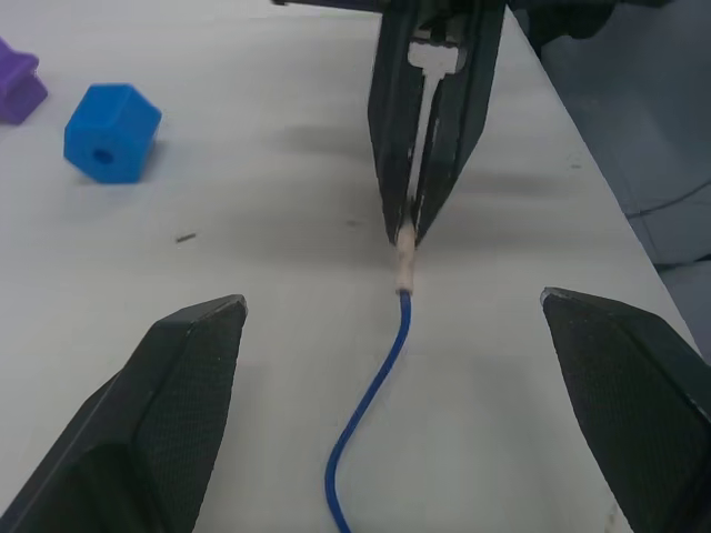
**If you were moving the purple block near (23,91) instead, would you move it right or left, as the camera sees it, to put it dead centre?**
right

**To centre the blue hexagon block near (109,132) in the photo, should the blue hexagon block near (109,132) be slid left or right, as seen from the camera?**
right

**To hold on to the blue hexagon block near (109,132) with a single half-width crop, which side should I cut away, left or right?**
right

